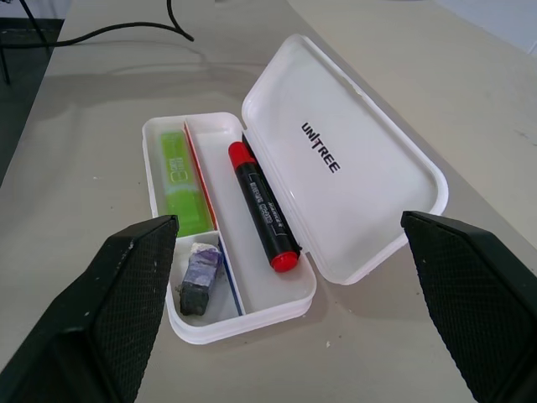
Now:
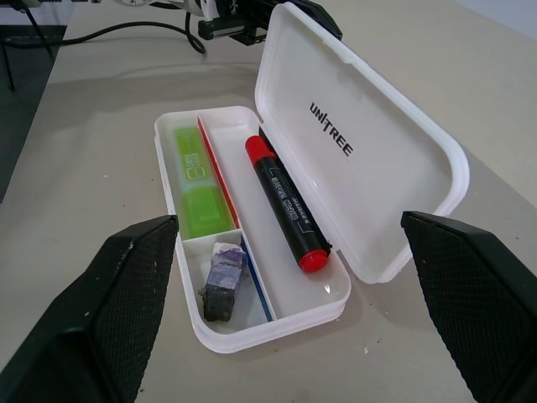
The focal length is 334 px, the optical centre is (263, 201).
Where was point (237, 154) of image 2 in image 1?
[219, 159]
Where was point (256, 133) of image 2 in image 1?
[239, 140]
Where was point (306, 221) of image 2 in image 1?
[280, 224]
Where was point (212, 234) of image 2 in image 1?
[191, 235]
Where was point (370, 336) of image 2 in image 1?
[332, 331]
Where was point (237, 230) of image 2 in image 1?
[215, 231]
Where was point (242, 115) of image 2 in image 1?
[227, 121]
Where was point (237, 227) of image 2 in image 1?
[214, 228]
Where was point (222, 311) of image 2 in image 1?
[196, 306]
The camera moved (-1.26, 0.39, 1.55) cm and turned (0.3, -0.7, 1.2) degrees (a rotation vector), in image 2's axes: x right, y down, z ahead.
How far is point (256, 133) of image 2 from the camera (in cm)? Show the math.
In image 1: (239, 140)
Lens distortion: small
Corrected for the turn = (239, 140) rotated by (-0.3, 0.7, -1.2) degrees = (242, 142)
Shift in x = 242 − 256 = -14 px
Pixels from centre = 242 − 263 = -21 px
Depth = (focal length × move right − pixels from centre × move ahead) ÷ shift = (334 × (-1.26) − (-21) × 1.55) ÷ (-14) = (-420.84 − (-32.55)) ÷ (-14) = -388.29 ÷ (-14) = 27.7 cm
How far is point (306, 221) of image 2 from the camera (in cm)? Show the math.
In image 1: (280, 224)
Lens distortion: small
Corrected for the turn = (280, 224) rotated by (-0.3, 0.7, -1.2) degrees = (285, 225)
Shift in x = 285 − 306 = -21 px
Pixels from centre = 285 − 263 = 22 px
Depth = (focal length × move right − pixels from centre × move ahead) ÷ shift = (334 × (-1.26) − 22 × 1.55) ÷ (-21) = (-420.84 − 34.1) ÷ (-21) = -454.94 ÷ (-21) = 21.7 cm
